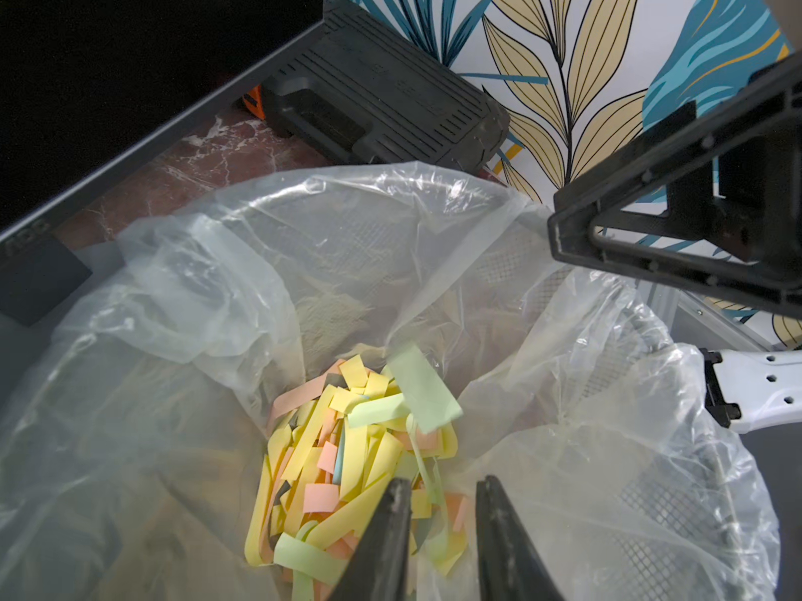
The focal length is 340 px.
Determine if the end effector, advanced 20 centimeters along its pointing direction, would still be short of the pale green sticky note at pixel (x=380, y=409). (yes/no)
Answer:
no
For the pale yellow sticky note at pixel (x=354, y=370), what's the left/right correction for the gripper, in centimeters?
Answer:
left by 7.8 centimeters
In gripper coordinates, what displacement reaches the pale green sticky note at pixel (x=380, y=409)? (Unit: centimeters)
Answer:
left by 5.5 centimeters, then down by 13.1 centimeters, then forward by 16.5 centimeters
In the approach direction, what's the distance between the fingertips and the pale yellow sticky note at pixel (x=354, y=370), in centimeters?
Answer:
17.7 centimeters
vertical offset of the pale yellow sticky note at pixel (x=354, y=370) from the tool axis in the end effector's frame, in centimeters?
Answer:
down by 10.0 centimeters
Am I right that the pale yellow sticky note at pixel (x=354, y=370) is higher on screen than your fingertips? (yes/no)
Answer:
yes
